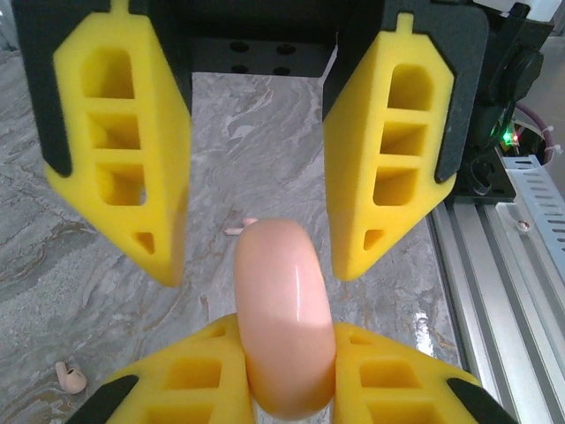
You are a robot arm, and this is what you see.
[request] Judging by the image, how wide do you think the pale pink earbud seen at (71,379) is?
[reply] 17mm
